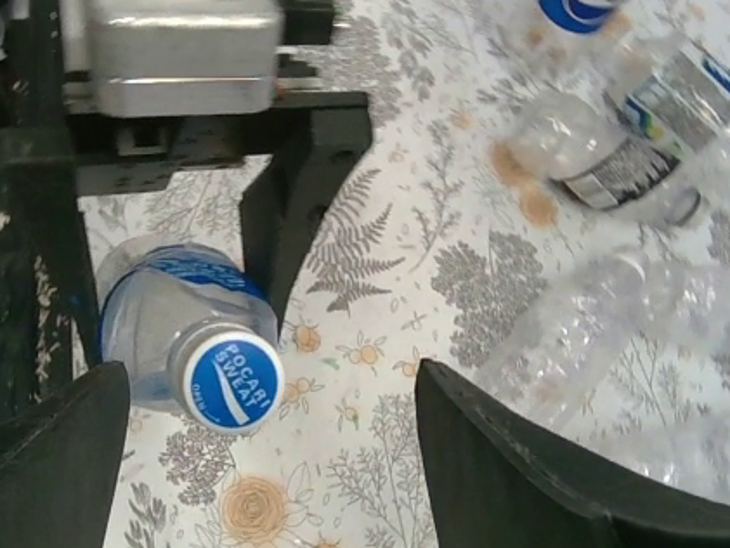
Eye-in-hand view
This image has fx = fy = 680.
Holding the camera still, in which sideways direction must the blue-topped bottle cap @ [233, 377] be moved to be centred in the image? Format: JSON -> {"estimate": "right"}
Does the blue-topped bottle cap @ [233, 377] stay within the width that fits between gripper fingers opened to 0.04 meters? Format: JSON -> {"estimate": true}
